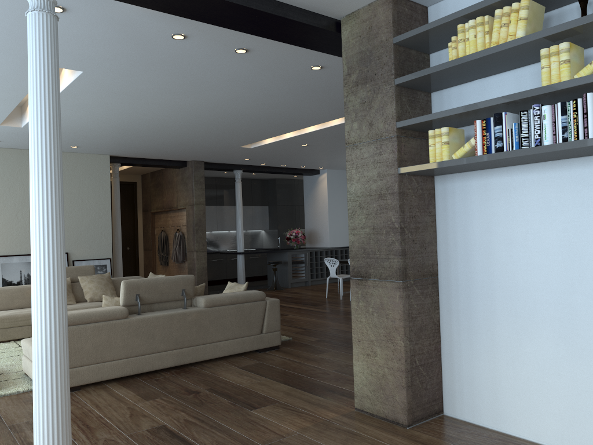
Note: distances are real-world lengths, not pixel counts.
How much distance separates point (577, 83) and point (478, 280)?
1.43 meters

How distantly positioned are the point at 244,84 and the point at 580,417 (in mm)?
4345

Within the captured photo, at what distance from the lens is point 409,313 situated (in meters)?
3.55

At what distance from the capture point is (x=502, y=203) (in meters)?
3.36

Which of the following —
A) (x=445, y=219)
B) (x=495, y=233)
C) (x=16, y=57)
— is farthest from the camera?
(x=16, y=57)

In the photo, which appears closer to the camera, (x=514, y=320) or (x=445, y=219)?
(x=514, y=320)

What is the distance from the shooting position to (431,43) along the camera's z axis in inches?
140

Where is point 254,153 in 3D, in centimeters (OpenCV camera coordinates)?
(-86, -140, 1050)

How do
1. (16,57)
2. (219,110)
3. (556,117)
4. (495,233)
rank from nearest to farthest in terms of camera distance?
(556,117) → (495,233) → (16,57) → (219,110)

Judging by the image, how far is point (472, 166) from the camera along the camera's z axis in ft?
10.6

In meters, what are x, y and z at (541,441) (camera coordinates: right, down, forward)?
(1.52, 1.35, 3.18)

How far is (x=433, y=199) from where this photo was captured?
3761 mm

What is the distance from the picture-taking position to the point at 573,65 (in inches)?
107

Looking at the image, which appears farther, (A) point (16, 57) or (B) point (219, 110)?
(B) point (219, 110)

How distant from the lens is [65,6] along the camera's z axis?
11.8 feet

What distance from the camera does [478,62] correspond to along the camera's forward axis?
3119 millimetres

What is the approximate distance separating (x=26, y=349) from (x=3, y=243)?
4.59 meters

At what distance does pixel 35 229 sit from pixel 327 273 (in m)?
11.2

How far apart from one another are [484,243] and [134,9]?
2.95m

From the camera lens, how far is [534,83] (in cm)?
318

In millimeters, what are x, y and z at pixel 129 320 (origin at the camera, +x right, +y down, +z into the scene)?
(-1605, 943, 4933)

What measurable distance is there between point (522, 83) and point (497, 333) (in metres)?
1.62

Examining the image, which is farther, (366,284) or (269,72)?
(269,72)
